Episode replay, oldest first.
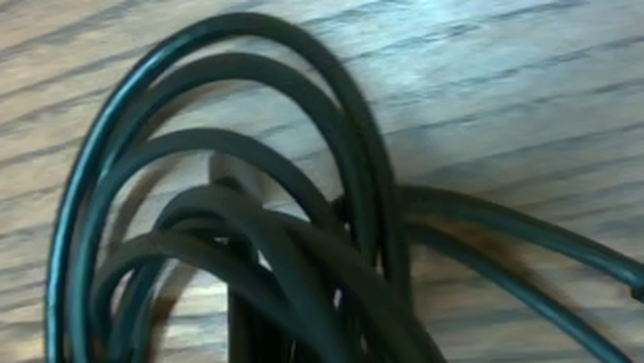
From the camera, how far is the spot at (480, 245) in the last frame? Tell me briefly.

14.1 cm.

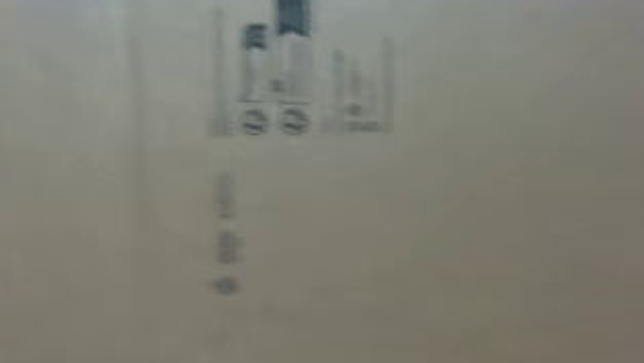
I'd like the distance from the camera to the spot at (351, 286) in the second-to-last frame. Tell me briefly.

Close to 9.4 cm.

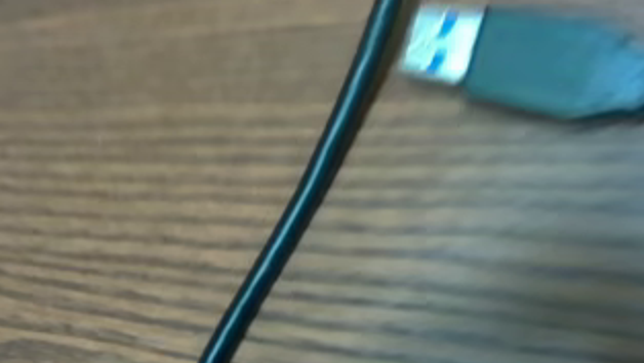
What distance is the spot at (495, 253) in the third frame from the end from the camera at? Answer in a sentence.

That's 14.1 cm.

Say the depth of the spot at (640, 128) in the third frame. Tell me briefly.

Looks like 11.1 cm.

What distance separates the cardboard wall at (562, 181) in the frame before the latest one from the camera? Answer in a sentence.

It's 40.8 cm away.

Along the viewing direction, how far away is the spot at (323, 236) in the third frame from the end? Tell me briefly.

Roughly 10.0 cm.

